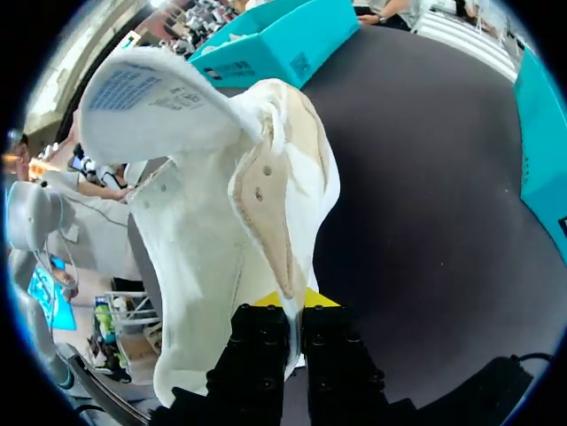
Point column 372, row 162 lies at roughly 213 millimeters from the camera.
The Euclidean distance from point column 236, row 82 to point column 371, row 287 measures 493 millimeters.
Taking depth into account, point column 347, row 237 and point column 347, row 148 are 117 millimeters apart.
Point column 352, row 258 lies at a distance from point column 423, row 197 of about 113 millimeters.
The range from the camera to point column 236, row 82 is 349 millimeters.
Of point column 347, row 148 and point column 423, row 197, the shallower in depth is point column 423, row 197.
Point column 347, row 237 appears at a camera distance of 212 millimeters.
